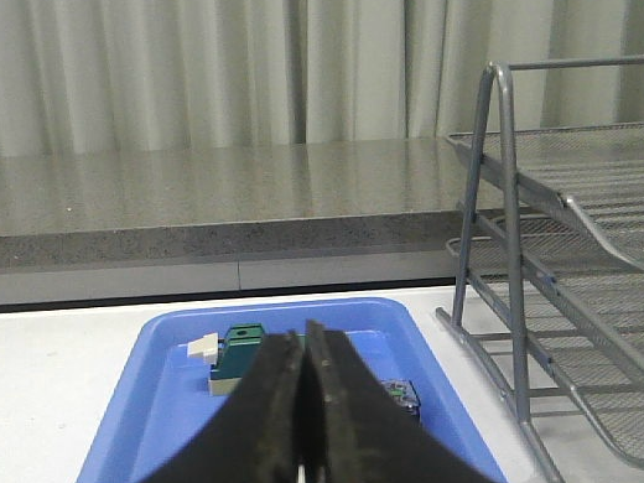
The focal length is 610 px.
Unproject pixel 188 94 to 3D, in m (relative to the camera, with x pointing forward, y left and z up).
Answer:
(1.197, 0.265, 0.292)

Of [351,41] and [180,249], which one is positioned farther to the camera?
[351,41]

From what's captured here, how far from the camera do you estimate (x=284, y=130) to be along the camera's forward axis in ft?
3.987

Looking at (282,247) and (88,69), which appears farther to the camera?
(88,69)

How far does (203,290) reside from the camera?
0.735 metres

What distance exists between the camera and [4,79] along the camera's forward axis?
3.795 ft

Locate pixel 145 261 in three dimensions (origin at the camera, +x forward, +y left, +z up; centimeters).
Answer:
(71.2, 20.8, -2.4)

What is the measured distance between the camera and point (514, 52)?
3.969 feet

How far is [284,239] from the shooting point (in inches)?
28.34

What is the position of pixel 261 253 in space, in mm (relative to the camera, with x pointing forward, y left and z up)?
(724, 72, -14)

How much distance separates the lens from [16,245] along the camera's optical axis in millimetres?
687

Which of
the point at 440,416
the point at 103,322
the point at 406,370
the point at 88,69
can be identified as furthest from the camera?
the point at 88,69

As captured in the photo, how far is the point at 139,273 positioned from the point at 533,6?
2.981 ft

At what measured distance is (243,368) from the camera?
0.517 m

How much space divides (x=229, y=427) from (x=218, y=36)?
1142 millimetres

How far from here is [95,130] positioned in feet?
3.966

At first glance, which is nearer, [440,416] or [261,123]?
[440,416]

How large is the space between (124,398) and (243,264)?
28.0 cm

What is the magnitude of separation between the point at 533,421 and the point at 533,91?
0.904 m

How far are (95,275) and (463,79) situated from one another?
0.833 m

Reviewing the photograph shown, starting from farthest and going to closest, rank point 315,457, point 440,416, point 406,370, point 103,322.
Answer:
point 103,322 > point 406,370 > point 440,416 > point 315,457

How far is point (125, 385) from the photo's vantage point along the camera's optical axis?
0.487 metres

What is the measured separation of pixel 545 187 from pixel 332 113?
0.871 meters
